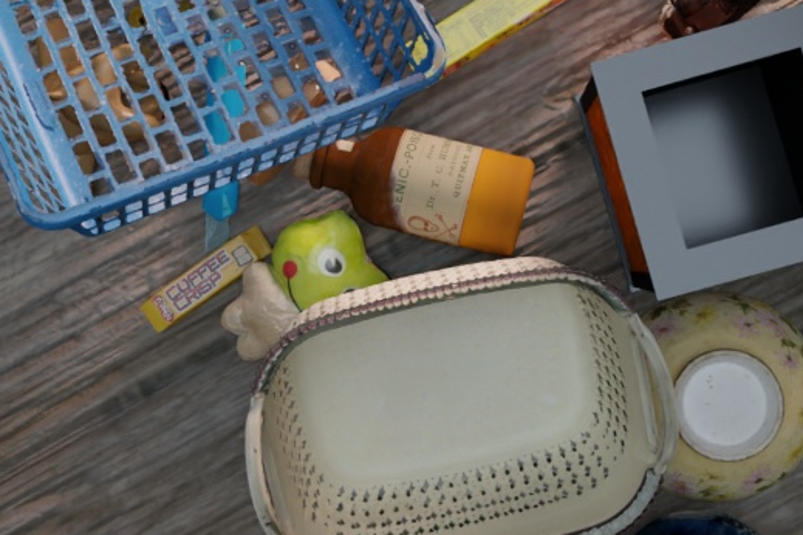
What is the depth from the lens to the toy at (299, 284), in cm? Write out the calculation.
Edge pixels: (221, 324), (363, 236)
Physical size across the line of sight ≈ 11.3 cm
Size in pixels = √((363 − 221)² + (324 − 236)²) = 167 px
Focal length ≈ 1420 px
Depth = focal length × physical size / size in pixels = 1420 × 11.3 / 167 = 96.1 cm
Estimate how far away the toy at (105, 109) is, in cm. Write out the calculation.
Edge pixels: (56, 13), (124, 183)
Physical size across the line of sight ≈ 12.3 cm
Size in pixels = √((124 − 56)² + (183 − 13)²) = 183 px
Depth = focal length × physical size / size in pixels = 1420 × 12.3 / 183 = 95.4 cm
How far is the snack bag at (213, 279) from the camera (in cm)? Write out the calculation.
Edge pixels: (148, 321), (265, 237)
Physical size across the line of sight ≈ 9.9 cm
Size in pixels = √((265 − 148)² + (321 − 237)²) = 144 px
Depth = focal length × physical size / size in pixels = 1420 × 9.9 / 144 = 97.6 cm
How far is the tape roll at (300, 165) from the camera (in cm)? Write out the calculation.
Edge pixels: (327, 61), (252, 186)
Physical size across the line of sight ≈ 9.7 cm
Size in pixels = √((327 − 252)² + (186 − 61)²) = 146 px
Depth = focal length × physical size / size in pixels = 1420 × 9.7 / 146 = 94.3 cm
